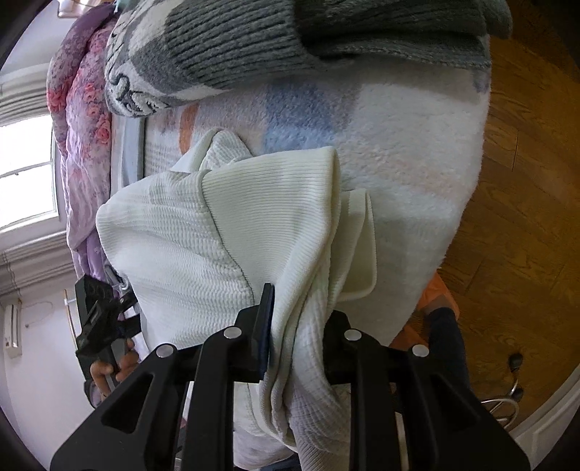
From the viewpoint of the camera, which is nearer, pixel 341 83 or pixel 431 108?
pixel 431 108

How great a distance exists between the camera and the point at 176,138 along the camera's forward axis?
9.11 inches

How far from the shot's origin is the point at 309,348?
7.4 centimetres

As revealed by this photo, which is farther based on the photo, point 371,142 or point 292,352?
point 371,142

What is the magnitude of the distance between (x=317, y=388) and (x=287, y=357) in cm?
1.8

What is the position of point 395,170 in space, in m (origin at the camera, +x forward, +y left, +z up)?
(0.118, -0.062, 0.039)

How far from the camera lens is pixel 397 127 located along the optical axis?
0.11 m

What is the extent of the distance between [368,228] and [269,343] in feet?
0.25

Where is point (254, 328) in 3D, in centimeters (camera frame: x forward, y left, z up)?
(8.3, 1.4, -3.7)

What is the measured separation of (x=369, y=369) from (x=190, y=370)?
0.06 meters

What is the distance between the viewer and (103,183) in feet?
1.66

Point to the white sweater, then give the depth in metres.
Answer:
(218, 236), 0.121 metres

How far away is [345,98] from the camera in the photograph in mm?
117

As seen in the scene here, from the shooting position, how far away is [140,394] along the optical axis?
0.05 m

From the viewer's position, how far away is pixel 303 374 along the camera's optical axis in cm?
7.2

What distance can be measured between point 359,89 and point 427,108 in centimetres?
4.4

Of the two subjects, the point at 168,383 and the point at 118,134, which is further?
the point at 118,134

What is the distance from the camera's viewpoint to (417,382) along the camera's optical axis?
0.05 metres
